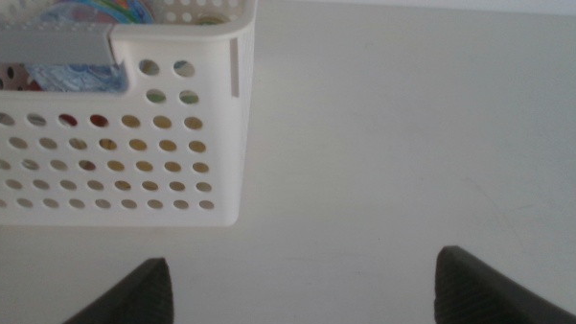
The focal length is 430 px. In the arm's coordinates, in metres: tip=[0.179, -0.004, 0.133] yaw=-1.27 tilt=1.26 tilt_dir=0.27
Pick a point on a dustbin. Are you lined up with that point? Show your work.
Dustbin: pixel (112, 152)
Spot straight below the gripper: below the picture
Gap right in the picture ≈ -0.094 m
Gap up in the picture ≈ 0.110 m
Picture right, in the arm's axes = (cos(yaw), sin(yaw)) = (cos(-1.27), sin(-1.27)) = (0.296, -0.955)
Picture up, in the arm's axes = (-sin(yaw), cos(yaw)) = (0.955, 0.296)
Move = gap right · picture right + gap up · picture up = -0.094 · (0.296, -0.955) + 0.110 · (0.955, 0.296) = (0.077, 0.122) m
Target = tip + move = (0.179, -0.004) + (0.077, 0.122) = (0.256, 0.118) m
Length of the move = √(0.077² + 0.122²) = 0.144 m
Lined up (within 0.02 m)? 0.144 ≥ 0.02, so no
